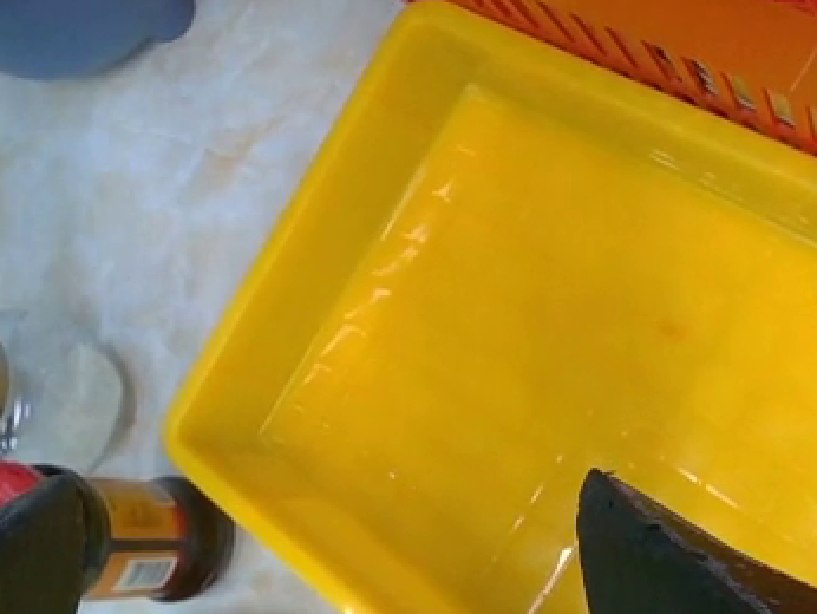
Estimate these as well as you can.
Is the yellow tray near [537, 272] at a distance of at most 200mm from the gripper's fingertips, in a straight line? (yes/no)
No
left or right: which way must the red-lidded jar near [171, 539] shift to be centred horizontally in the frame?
Right
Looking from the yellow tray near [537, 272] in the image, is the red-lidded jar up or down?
Down
